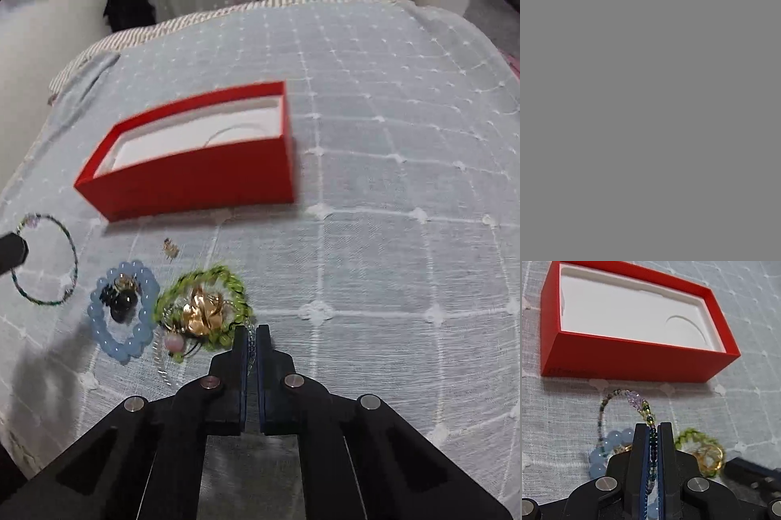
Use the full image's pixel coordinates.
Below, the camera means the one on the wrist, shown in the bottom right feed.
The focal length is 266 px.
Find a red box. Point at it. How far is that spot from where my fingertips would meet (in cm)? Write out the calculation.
Where the fingertips would meet: at (656, 426), depth ≈ 13.1 cm
Red box: at (636, 360), depth ≈ 21.6 cm
Ahead = object depth - fingertip depth = 21.6 - 13.1 = 8.5 cm
Right of the fingertips ≈ -1.7 cm
Down from the fingertips ≈ -3.2 cm
Straight-line distance = sqrt(ahead^2 + right^2 + down^2) = sqrt(8.5^2 + (-1.7)^2 + (-3.2)^2) = 9.2 cm
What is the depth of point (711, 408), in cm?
27.8
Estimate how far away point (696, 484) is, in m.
0.079
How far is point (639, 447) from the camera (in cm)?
10.3
